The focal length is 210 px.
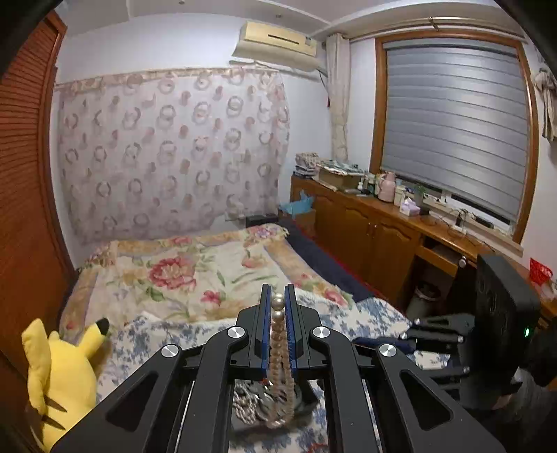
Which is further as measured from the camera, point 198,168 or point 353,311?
point 198,168

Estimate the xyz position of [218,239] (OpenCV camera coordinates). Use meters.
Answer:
(-0.383, 0.015, 1.337)

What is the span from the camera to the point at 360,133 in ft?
6.10

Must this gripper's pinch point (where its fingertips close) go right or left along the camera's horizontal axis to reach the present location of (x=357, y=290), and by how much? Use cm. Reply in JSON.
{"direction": "right", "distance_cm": 38.2}

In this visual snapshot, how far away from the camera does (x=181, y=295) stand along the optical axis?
849 mm

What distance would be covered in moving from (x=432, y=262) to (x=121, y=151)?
8.164 ft

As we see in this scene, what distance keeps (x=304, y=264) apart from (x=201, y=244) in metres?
0.63

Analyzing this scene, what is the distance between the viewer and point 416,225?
116.1 cm

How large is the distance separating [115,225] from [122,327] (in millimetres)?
1427

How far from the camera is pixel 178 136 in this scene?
1.59 m

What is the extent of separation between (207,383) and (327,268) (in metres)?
1.12

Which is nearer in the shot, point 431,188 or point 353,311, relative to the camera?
point 353,311

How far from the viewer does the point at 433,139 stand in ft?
4.16

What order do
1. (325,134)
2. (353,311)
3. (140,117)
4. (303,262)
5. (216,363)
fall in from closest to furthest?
(216,363) < (353,311) < (303,262) < (140,117) < (325,134)

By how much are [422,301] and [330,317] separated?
135.8cm

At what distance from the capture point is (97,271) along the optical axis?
2.716 feet

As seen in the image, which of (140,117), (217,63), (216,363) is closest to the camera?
(216,363)

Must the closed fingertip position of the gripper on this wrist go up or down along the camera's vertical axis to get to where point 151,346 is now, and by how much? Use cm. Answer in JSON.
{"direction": "down", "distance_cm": 30.0}

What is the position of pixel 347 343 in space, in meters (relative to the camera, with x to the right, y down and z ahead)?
(0.026, 0.040, 0.071)

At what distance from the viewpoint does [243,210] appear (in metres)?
2.19

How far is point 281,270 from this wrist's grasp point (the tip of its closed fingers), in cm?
96.6

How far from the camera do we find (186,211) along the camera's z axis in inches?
75.05

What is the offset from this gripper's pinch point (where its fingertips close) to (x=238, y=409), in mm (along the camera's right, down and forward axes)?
(-59, 226, 113)

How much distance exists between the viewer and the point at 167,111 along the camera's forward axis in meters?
1.44

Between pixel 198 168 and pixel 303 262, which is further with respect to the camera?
pixel 198 168

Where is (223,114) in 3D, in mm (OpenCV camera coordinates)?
(-501, -1120, 1690)

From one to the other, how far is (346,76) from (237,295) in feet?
7.34
